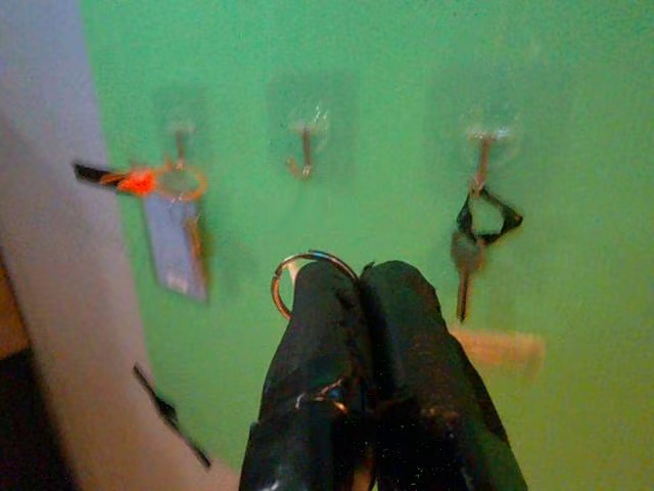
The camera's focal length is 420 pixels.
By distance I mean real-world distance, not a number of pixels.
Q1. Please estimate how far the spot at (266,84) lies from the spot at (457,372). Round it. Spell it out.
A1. eight inches

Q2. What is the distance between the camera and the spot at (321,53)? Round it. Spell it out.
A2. eight inches

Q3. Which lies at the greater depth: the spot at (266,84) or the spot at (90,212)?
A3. the spot at (90,212)

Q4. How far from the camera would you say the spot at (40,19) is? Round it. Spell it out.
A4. thirteen inches

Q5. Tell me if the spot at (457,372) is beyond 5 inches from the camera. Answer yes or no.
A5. no

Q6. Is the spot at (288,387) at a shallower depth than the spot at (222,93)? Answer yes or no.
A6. yes

